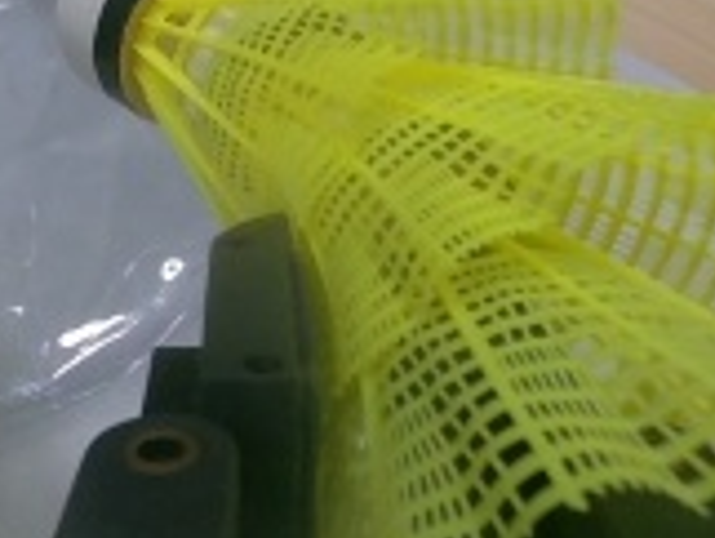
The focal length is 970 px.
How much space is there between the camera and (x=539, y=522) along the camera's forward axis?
7.0 cm

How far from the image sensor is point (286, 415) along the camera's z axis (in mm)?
77

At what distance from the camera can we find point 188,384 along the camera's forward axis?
83 mm

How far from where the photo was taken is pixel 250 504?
3.08 inches

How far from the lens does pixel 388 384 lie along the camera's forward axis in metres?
0.09

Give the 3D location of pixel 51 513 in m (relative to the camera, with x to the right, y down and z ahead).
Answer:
(-0.093, 0.074, 0.287)

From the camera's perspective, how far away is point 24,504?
0.29 metres

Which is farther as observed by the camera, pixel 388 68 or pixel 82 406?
pixel 82 406

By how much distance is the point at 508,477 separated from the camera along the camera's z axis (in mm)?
72

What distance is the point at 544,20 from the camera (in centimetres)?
13.7

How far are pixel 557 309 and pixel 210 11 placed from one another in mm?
80

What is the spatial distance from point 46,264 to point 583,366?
0.29 m

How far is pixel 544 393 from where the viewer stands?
77mm

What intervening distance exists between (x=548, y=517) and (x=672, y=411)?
0.56 inches

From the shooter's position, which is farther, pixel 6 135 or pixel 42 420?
pixel 6 135

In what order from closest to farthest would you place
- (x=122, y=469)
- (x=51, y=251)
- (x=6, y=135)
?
(x=122, y=469) → (x=51, y=251) → (x=6, y=135)

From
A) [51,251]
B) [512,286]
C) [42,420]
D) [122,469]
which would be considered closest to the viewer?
[122,469]

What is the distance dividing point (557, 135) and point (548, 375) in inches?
1.62

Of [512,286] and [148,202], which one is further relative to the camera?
[148,202]

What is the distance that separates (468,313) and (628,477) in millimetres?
21

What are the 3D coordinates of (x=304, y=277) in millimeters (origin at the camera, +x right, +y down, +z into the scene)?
(-5, 1, 95)

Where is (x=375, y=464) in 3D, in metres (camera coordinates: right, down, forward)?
(0.001, 0.017, 0.084)
